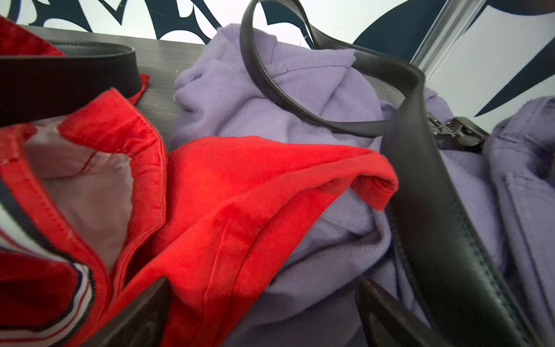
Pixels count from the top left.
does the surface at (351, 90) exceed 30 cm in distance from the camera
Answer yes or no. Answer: No.
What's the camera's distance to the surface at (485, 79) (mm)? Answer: Around 322 mm.
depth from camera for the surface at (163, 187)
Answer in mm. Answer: Around 133 mm.
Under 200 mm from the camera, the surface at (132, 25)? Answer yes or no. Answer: No.
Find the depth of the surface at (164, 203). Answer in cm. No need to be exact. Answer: Around 13 cm.
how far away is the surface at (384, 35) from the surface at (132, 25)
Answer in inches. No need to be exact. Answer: Around 19 in.
